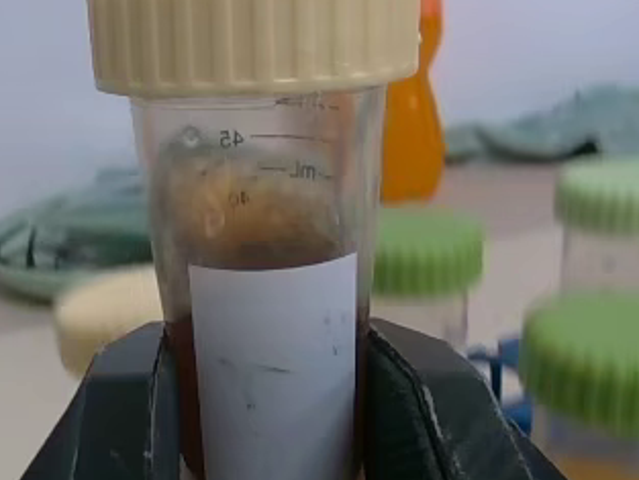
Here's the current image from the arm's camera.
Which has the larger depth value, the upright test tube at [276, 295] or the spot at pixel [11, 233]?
spot at pixel [11, 233]
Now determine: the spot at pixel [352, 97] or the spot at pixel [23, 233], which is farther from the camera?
spot at pixel [23, 233]
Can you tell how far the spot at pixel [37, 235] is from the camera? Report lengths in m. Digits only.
0.491
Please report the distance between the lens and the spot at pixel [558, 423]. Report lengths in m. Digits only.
0.149
